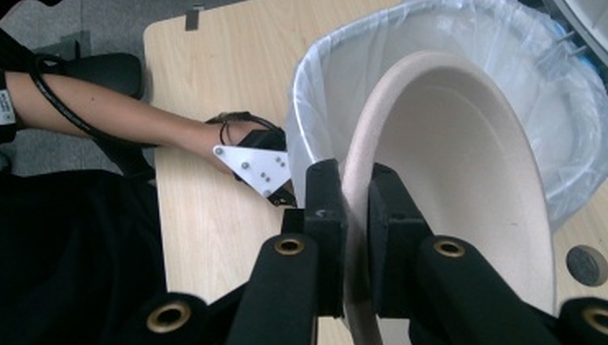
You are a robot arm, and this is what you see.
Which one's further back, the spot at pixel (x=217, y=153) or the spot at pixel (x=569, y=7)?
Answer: The spot at pixel (x=217, y=153)
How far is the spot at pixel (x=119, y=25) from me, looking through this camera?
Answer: 145.9cm
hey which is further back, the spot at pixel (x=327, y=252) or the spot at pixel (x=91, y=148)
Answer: The spot at pixel (x=91, y=148)
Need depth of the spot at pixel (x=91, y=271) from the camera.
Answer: 48.3cm
